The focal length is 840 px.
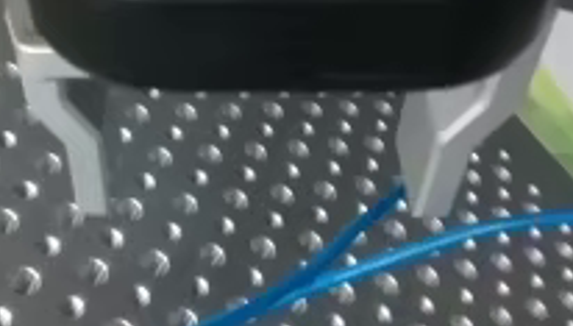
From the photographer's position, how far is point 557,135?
0.414 m

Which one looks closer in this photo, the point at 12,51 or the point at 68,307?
the point at 68,307

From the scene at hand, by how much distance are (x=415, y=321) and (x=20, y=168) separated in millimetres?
133

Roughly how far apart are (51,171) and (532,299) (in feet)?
0.584

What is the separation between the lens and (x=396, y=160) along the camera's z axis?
338 mm

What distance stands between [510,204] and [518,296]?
0.051m

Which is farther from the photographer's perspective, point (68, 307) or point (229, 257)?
point (229, 257)

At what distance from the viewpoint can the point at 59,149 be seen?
0.831 feet

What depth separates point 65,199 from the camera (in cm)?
24.1

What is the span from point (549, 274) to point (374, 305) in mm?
91

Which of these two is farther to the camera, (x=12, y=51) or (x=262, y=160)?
(x=262, y=160)

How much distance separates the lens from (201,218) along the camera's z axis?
0.263 m

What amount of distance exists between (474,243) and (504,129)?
8.9 cm

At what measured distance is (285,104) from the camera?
1.075ft

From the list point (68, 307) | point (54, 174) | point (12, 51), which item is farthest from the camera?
point (12, 51)

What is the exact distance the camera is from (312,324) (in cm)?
25.4

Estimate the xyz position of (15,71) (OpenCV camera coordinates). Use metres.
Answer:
(-0.089, -0.030, 0.269)

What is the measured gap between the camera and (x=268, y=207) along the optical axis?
0.282m

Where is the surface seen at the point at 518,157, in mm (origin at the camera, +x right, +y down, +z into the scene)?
(101, -2, 383)

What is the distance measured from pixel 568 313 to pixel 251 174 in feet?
0.418

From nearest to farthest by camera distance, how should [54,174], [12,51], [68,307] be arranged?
[68,307]
[54,174]
[12,51]

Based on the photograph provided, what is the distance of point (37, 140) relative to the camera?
0.251 meters

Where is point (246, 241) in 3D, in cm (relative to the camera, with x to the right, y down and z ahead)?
(-1.3, 2.5, 26.5)
